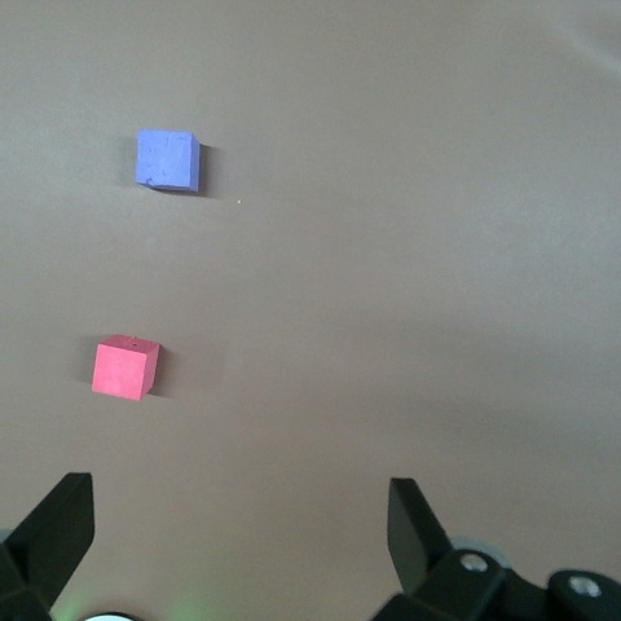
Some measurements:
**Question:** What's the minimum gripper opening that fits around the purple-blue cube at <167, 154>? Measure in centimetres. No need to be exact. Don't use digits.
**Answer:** Seven centimetres

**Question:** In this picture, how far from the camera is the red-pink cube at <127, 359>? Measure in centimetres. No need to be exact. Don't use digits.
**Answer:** Fifty-nine centimetres

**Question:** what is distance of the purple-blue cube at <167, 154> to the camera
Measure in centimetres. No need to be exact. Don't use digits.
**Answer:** Fifty-six centimetres

